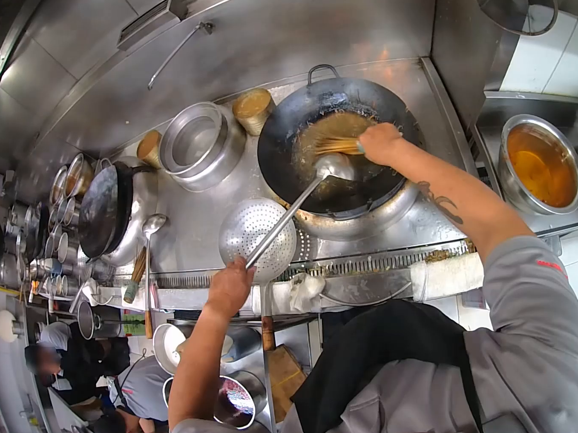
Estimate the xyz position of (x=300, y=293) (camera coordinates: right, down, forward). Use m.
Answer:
(0.028, 0.207, 0.685)

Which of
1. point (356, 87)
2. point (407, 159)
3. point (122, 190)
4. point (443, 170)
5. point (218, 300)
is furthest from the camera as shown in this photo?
point (122, 190)

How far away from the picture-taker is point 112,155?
1340 millimetres

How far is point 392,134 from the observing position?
17.86 inches

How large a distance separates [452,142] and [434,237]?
0.371m

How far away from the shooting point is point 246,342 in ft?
2.176

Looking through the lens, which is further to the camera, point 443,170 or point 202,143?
point 202,143

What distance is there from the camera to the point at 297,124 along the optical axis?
80.3 cm

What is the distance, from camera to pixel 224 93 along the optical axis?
104.6cm

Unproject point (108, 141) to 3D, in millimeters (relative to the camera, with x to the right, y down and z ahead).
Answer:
(-1088, -443, 1237)

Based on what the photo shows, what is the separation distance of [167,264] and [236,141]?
0.587 metres

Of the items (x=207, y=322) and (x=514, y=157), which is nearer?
(x=207, y=322)

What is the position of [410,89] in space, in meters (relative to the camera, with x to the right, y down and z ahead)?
(0.449, -0.495, 0.842)

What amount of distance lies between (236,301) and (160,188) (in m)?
0.884

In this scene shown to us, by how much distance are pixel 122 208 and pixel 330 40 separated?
3.669ft

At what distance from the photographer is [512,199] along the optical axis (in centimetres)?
51.5

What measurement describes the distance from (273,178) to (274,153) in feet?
0.316

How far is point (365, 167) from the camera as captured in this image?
69.1 centimetres

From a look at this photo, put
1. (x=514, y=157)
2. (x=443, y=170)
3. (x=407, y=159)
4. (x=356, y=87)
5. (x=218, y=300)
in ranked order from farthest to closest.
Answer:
(x=356, y=87)
(x=514, y=157)
(x=218, y=300)
(x=407, y=159)
(x=443, y=170)

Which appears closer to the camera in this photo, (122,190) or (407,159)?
(407,159)

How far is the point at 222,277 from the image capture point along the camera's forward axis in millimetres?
522

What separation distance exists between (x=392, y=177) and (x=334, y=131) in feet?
0.754

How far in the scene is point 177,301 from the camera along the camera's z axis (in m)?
0.872
